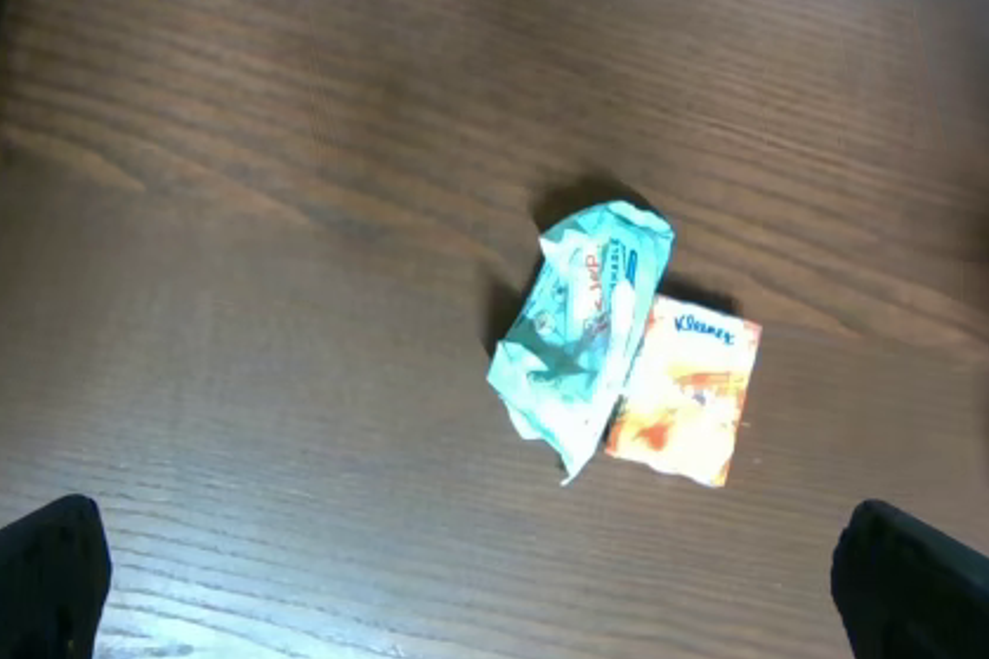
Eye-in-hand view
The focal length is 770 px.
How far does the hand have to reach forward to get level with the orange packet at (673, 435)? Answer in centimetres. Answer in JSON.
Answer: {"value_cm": 19.0}
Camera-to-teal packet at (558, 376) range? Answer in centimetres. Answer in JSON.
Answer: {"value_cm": 30.7}
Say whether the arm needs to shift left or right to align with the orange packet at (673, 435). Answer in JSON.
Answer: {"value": "right"}
